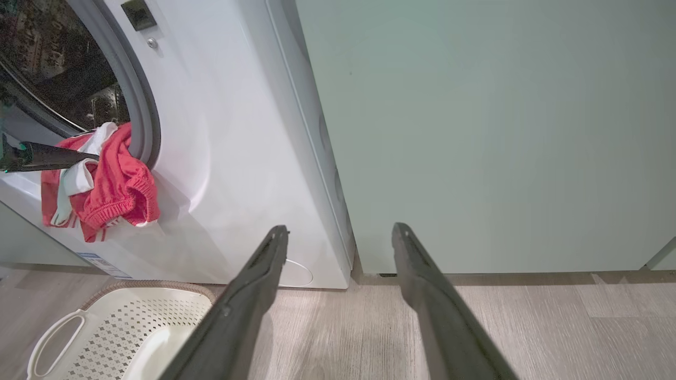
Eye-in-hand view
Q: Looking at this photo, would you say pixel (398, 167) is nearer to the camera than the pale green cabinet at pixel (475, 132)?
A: no
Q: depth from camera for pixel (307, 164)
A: roughly 28 cm
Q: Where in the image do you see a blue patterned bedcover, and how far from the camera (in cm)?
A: This photo doesn't show any blue patterned bedcover.
